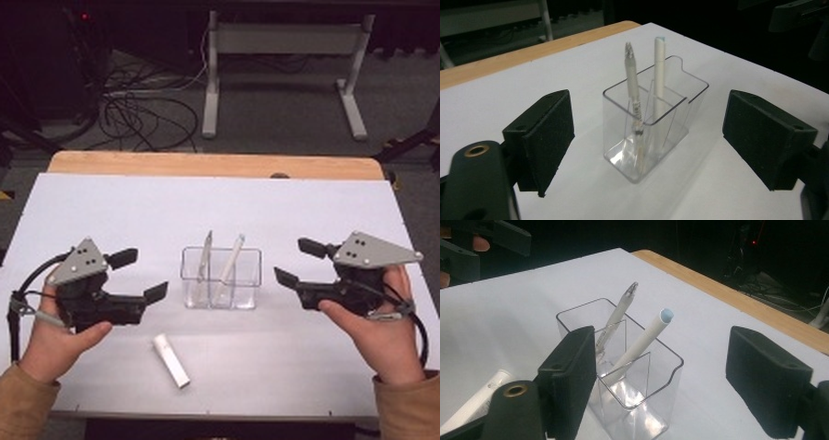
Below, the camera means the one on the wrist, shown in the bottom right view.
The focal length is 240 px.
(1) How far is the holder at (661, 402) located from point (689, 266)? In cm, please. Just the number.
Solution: 158.9
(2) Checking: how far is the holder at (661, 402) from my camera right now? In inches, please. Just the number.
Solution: 8.0
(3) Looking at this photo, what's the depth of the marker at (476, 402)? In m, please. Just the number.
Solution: 0.250
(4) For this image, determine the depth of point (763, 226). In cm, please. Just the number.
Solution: 183.9
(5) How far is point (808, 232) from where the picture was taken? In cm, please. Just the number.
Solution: 147.7
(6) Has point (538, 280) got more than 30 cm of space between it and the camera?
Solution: yes
